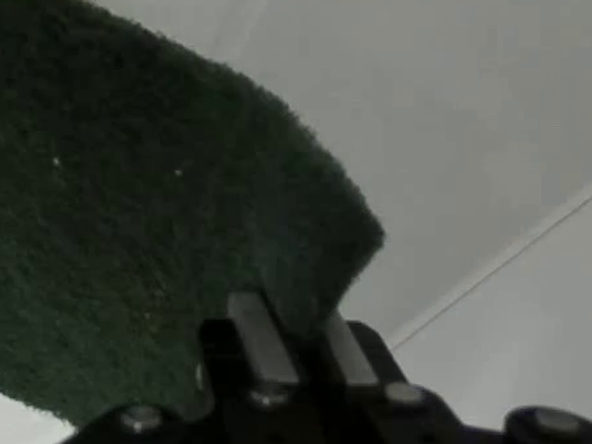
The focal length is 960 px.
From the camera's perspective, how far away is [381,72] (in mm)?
368

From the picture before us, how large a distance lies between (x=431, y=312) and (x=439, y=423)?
35.2 centimetres

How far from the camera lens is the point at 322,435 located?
0.123 meters

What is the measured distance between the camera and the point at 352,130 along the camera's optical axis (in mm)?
377

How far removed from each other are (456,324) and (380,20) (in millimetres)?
181

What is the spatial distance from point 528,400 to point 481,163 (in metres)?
0.109

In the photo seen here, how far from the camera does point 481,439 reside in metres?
0.130

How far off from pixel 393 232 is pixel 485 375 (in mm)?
86

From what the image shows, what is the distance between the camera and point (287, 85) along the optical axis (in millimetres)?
344

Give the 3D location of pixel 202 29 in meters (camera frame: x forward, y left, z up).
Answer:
(0.309, 0.030, 0.062)

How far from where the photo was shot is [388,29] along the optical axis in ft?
1.174

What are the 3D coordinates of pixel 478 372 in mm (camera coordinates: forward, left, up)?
(464, -82, -70)

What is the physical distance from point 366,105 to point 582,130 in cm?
13.4

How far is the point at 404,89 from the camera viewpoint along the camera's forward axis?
380 mm

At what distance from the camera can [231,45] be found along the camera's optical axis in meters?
0.320

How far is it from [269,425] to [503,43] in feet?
0.991

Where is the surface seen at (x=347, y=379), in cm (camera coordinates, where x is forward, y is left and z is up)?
(14.1, -0.7, -2.3)

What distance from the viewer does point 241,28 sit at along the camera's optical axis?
31.8 cm
